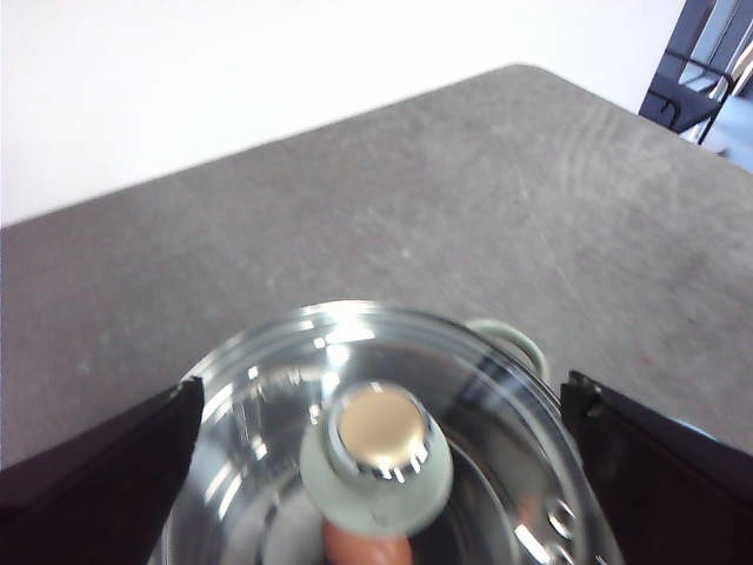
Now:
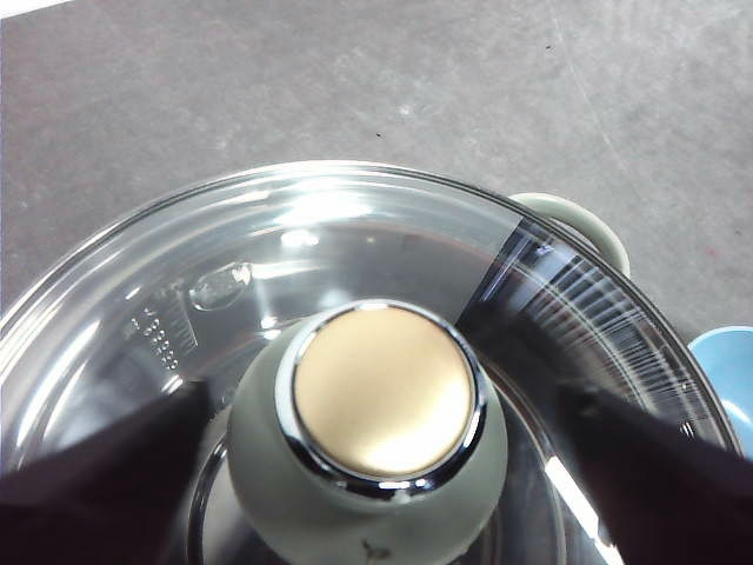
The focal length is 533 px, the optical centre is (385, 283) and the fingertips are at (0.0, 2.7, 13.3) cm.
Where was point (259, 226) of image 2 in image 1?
[310, 345]
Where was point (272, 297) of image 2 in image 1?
[315, 392]
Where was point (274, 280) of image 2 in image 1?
[316, 381]
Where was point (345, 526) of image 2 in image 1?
[366, 502]
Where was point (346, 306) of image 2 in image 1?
[365, 389]
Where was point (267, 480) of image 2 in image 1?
[325, 484]
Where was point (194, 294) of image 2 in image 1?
[264, 393]
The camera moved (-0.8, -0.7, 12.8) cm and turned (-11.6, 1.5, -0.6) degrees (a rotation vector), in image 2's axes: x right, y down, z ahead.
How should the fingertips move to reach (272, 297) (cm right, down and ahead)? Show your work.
In image 1: (315, 392)
Lens distortion: small
Without the rotation = (315, 392) rotated by (11.6, -1.5, 0.6) degrees = (302, 282)
Disparity in x = 302 - 272 = 30 px
Pixels from centre = 302 - 385 = -83 px
Depth = (focal length * move right - pixels from centre * move ahead) / disparity = (533 * (-0.8) - (-83) * 12.8) / 30 = (-426.4 - (-1062.4)) / 30 = 636 / 30 = 21.2 cm
Right of the camera = (x - centre x) * depth / focal length = (272 - 385) * 21.2 / 533 = -4.5 cm
Down from the camera = (y - centre y) * depth / focal length = (297 - 283) * 21.2 / 533 = 0.6 cm
From the fingertips = (right, down, depth) - fingertips = (-4.5, 0.6, 21.2) - (0.0, 2.7, 13.3) = (-4.5, -2.1, 7.9) cm
If I closed now, would that point be between the fingertips? no
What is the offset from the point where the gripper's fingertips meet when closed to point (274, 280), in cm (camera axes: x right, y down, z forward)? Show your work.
In image 1: (316, 381)
Lens distortion: small
Without the rotation = (316, 381) rotated by (11.6, -1.5, 0.6) degrees = (303, 271)
Disparity in x = 303 - 274 = 29 px
Pixels from centre = 303 - 385 = -82 px
Depth = (focal length * move right - pixels from centre * move ahead) / disparity = (533 * (-0.8) - (-82) * 12.8) / 29 = (-426.4 - (-1049.6)) / 29 = 623.2 / 29 = 21.5 cm
Right of the camera = (x - centre x) * depth / focal length = (274 - 385) * 21.5 / 533 = -4.5 cm
Down from the camera = (y - centre y) * depth / focal length = (280 - 283) * 21.5 / 533 = -0.1 cm
From the fingertips = (right, down, depth) - fingertips = (-4.5, -0.1, 21.5) - (0.0, 2.7, 13.3) = (-4.5, -2.8, 8.2) cm
If I closed now, would that point be between the fingertips? no
